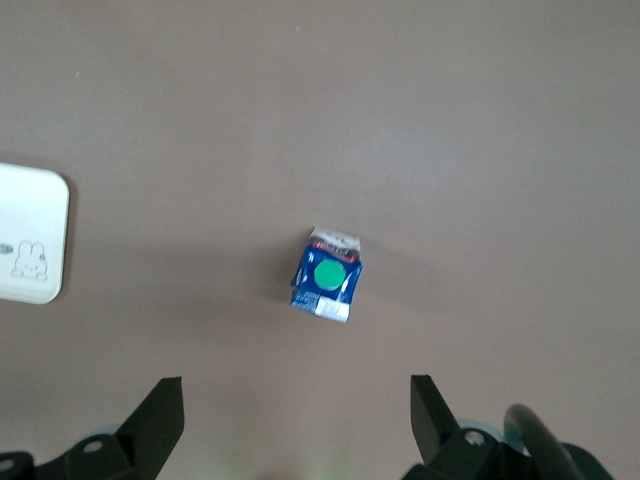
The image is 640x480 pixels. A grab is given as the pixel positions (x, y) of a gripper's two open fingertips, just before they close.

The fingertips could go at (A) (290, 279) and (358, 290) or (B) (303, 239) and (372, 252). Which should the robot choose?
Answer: A

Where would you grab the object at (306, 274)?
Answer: [[293, 266], [362, 285]]

